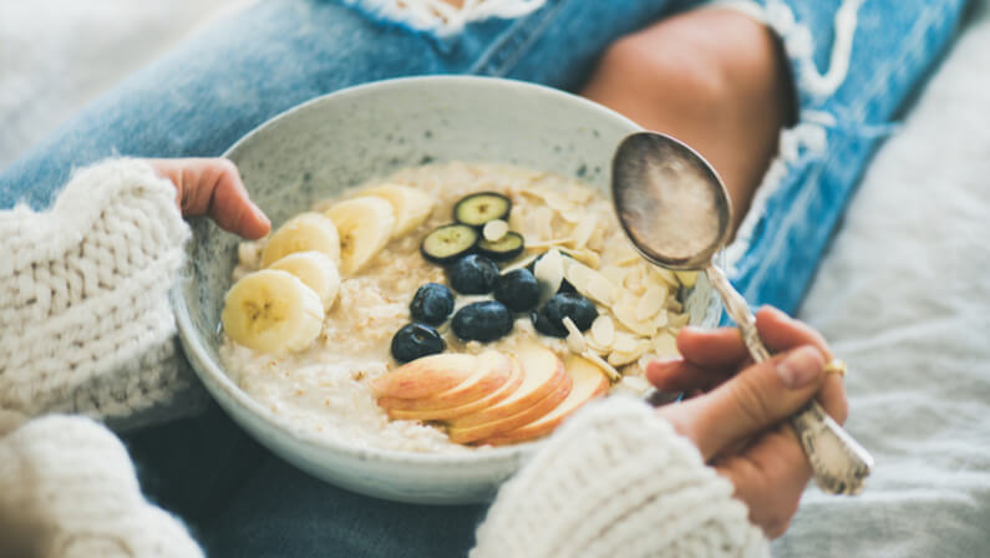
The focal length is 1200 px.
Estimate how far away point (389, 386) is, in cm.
36.6
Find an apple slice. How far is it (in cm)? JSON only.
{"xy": [467, 406], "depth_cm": 36.0}
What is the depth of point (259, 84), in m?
0.467
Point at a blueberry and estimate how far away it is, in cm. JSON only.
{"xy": [482, 321], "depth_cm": 38.6}
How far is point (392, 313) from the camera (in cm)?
39.6
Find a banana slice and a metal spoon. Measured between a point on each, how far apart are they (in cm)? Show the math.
Banana slice: pixel (272, 312), depth ≈ 38.2 cm
Metal spoon: pixel (691, 239), depth ≈ 38.3 cm
Gap across the image ≈ 13.6 cm
Depth gap = 38.3 − 38.2 = 0.1 cm
Total distance = √(gap across the image² + depth gap²) = √(13.6² + 0.1²) = 13.6 cm
